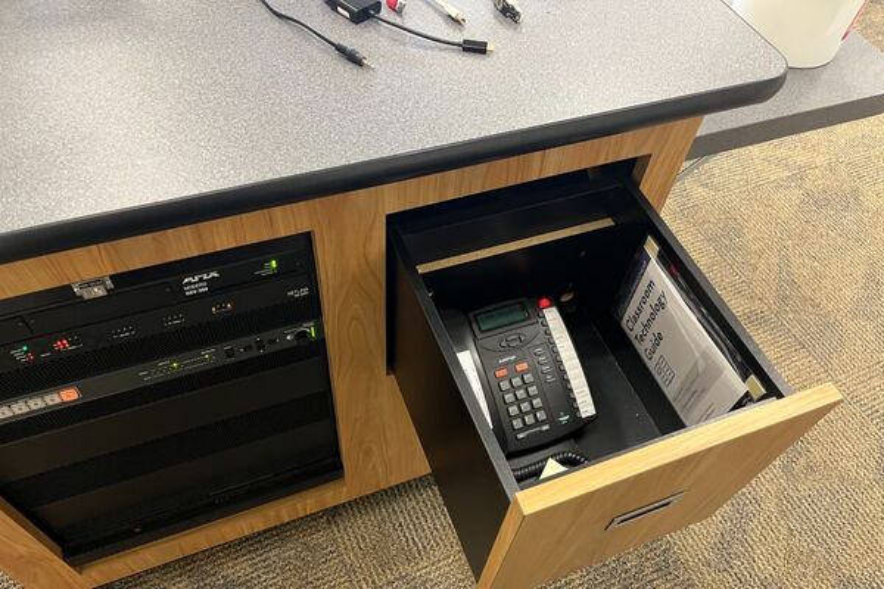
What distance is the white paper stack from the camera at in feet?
Around 4.3 ft

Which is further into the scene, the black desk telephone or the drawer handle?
The black desk telephone

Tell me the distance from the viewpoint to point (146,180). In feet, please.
Around 3.4 ft

